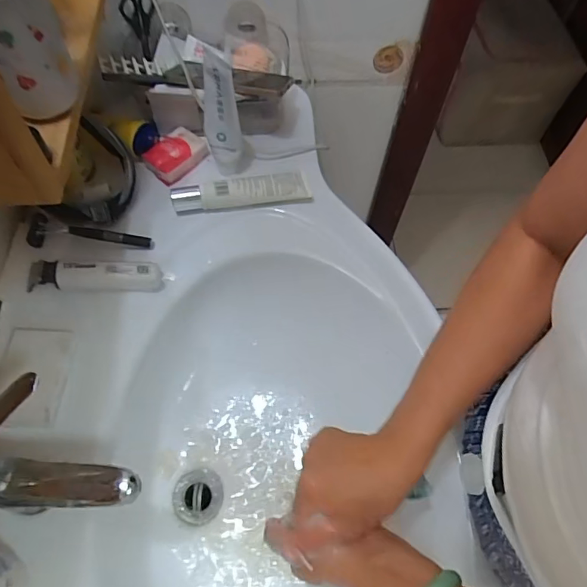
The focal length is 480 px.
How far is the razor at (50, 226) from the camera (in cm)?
58.8
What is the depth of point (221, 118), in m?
0.582
